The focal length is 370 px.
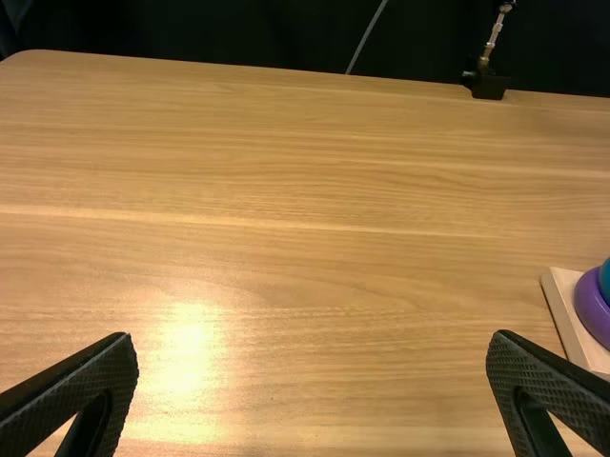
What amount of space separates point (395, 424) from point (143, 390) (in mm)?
139

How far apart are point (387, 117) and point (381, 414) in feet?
1.221

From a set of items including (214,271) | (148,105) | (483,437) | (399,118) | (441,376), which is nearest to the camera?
(483,437)

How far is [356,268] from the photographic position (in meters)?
0.283

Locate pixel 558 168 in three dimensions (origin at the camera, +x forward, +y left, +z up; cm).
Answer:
(42.2, -28.5, 6.6)

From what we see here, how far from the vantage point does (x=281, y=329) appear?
9.41 inches

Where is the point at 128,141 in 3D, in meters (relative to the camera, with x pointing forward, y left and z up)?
(0.386, 0.187, 0.089)

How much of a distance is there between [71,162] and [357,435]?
341 millimetres

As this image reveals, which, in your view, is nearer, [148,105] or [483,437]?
[483,437]

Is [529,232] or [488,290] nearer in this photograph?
[488,290]

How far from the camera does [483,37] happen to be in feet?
2.017

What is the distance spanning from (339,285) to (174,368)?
0.121 metres

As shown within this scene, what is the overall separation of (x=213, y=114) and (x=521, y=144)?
0.378 meters

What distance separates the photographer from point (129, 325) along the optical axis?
23.2 centimetres

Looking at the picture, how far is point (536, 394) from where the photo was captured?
6.5cm

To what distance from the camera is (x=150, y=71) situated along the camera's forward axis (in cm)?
52.1

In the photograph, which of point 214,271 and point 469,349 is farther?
point 214,271

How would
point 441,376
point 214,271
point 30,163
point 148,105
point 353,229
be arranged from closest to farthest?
point 441,376, point 214,271, point 353,229, point 30,163, point 148,105

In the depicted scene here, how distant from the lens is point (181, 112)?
440 mm

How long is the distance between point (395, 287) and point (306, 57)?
0.508m

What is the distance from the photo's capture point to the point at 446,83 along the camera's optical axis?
0.591 meters

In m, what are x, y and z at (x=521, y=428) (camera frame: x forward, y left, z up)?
(0.069, -0.040, -0.038)

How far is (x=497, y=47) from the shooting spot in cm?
62.7
